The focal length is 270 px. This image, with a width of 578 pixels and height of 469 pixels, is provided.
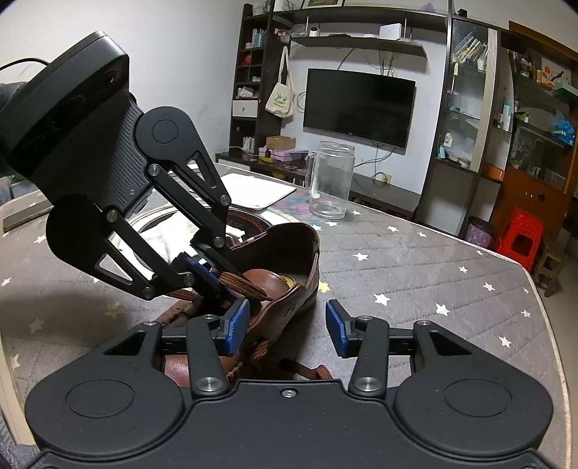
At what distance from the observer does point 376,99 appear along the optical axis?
2.014 meters

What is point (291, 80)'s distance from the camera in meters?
2.371

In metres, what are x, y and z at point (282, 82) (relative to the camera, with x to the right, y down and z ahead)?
(-0.065, -1.578, 2.345)

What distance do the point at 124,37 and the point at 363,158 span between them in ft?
7.549

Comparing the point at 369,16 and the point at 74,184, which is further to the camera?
the point at 369,16

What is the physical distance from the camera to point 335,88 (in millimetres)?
2164

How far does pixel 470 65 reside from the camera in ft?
4.172

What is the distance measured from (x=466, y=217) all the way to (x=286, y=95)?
1.982 meters

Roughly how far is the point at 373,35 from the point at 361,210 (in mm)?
2057

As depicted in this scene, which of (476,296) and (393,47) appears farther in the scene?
(393,47)

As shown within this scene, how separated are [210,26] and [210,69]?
45.1 centimetres

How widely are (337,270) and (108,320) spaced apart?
0.307 meters

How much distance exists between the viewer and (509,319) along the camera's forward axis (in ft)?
0.978

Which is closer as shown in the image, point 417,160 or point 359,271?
point 359,271

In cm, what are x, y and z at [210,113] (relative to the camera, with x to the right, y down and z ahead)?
(-74.4, -121.4, 228.8)

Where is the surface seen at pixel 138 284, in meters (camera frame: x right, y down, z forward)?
(-0.100, 0.029, 0.157)

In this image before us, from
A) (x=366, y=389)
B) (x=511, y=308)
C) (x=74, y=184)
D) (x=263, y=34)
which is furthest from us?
(x=263, y=34)

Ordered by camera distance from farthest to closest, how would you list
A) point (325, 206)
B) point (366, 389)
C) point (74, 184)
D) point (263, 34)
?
1. point (263, 34)
2. point (325, 206)
3. point (74, 184)
4. point (366, 389)

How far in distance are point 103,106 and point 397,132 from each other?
2.355 m

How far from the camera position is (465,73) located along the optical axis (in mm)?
1334

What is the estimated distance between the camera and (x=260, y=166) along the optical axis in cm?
235.1

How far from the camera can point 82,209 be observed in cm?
12.9

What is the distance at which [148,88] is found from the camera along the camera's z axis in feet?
5.399
